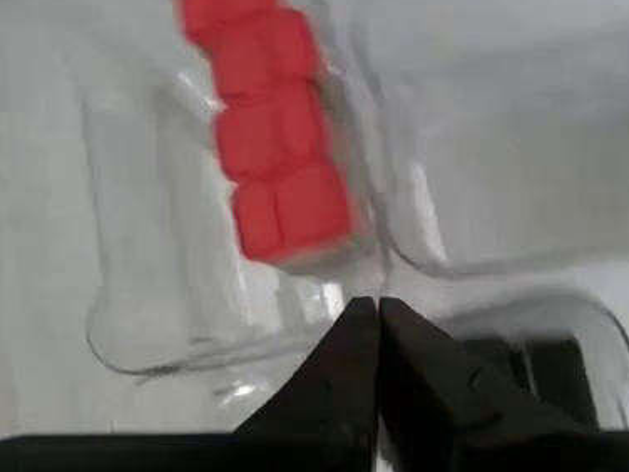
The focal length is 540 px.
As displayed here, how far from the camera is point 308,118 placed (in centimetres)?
31.4

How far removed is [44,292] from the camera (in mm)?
439

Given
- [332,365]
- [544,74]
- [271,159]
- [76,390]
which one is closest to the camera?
[332,365]

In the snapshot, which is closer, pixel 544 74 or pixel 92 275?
pixel 544 74

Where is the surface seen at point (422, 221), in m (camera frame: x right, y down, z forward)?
(0.074, -0.010, 0.370)

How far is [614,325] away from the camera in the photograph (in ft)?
1.077

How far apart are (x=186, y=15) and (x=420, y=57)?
0.547 feet

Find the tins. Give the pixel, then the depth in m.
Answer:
(266,116), 0.320 m

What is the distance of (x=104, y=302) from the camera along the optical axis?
16.66 inches

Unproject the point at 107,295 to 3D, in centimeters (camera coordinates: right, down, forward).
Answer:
(-16.0, 4.6, 42.3)

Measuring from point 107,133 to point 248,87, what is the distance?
0.182 metres

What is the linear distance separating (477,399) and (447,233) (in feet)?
1.011

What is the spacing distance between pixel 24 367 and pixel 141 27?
0.296m

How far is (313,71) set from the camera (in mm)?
324

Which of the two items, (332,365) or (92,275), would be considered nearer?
(332,365)

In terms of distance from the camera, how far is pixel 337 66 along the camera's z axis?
407 millimetres

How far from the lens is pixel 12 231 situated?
1.504ft

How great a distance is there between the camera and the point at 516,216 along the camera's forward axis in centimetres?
35.4
